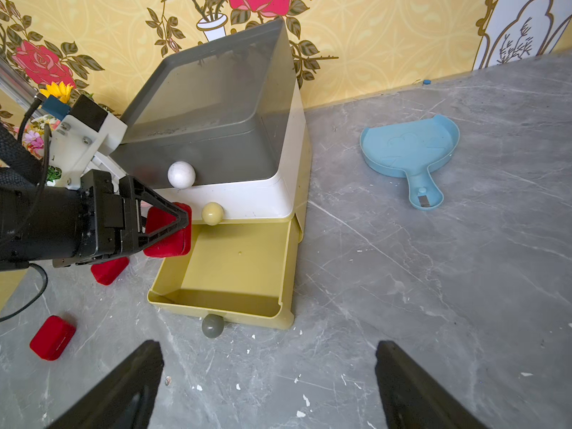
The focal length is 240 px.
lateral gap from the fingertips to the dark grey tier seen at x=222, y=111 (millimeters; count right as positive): -44
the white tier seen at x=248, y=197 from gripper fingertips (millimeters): 214
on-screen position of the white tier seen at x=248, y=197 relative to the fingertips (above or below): above
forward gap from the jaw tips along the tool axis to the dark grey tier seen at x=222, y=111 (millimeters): 204
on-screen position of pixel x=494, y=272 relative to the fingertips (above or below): above
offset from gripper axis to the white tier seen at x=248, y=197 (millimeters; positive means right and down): (-20, 25)
